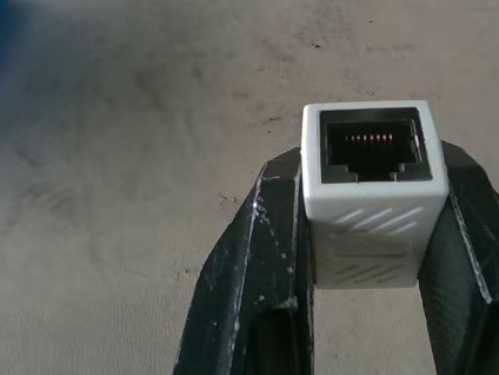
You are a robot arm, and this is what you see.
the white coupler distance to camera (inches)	2.7
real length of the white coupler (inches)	1.4
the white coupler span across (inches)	0.8
